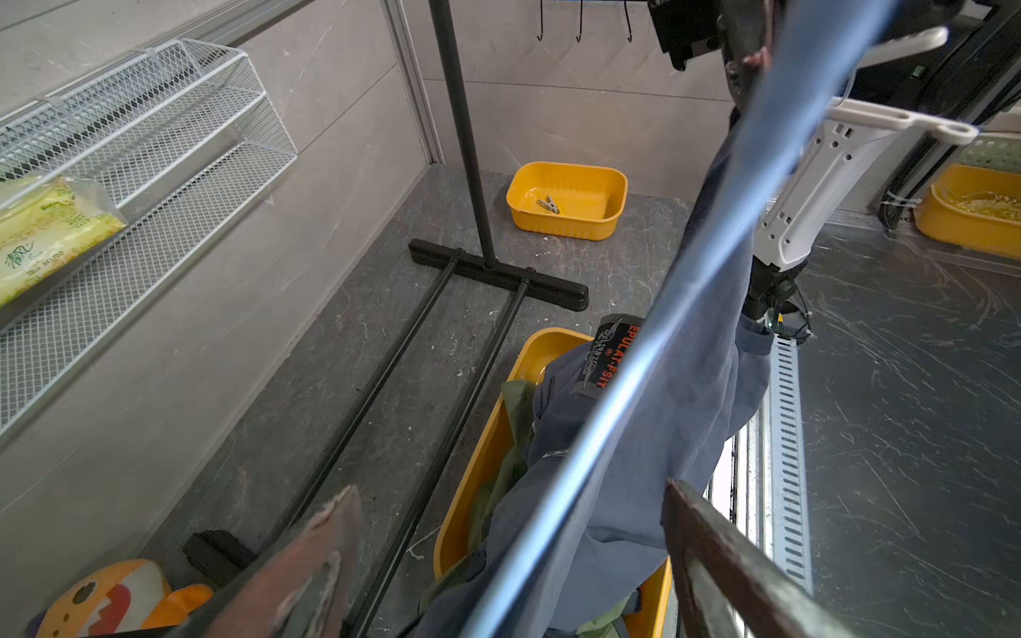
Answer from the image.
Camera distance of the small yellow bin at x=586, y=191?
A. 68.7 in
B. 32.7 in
B.
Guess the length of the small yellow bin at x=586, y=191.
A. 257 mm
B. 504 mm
A.
